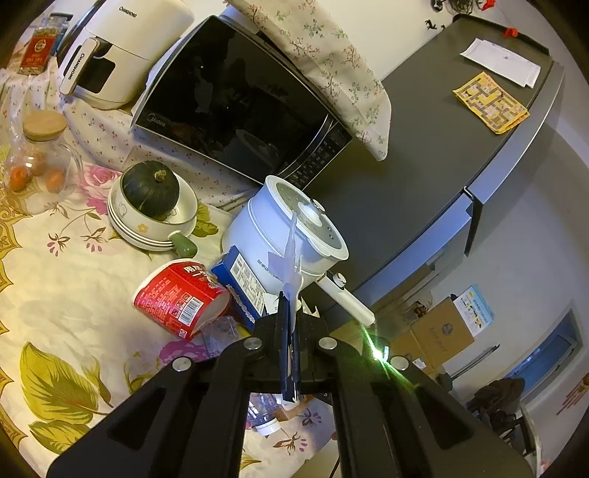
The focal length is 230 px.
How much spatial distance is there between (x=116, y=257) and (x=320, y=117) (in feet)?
1.55

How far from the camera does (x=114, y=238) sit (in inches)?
11.00

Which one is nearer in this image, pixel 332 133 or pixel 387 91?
pixel 332 133

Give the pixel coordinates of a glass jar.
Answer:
(37,154)

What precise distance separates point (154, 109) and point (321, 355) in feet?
1.42

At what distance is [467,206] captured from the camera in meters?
0.45

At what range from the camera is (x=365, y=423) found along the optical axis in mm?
41

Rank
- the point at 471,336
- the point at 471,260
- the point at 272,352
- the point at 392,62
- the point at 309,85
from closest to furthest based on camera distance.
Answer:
1. the point at 272,352
2. the point at 309,85
3. the point at 392,62
4. the point at 471,336
5. the point at 471,260

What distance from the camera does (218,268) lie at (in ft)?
1.03

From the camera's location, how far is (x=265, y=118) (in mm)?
402

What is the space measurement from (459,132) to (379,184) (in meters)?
0.32

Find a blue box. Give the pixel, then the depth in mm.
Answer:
(243,279), 350 mm

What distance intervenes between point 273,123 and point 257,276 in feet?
1.01

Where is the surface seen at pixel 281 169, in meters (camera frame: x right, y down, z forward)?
(-0.020, -0.169, 0.499)

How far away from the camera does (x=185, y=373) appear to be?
60 millimetres

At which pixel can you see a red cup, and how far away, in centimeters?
(177, 298), 23.6 centimeters

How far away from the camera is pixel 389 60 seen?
617 millimetres

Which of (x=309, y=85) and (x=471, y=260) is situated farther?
(x=471, y=260)

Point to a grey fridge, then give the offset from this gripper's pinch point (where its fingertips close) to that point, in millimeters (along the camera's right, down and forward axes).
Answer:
[423, 147], offset (403, -323, 421)

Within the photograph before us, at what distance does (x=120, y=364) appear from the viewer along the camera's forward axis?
7.04 inches

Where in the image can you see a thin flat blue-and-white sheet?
[293,250]

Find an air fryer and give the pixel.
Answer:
[122,44]

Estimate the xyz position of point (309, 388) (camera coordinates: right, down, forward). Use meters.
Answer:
(0.007, 0.051, 0.068)
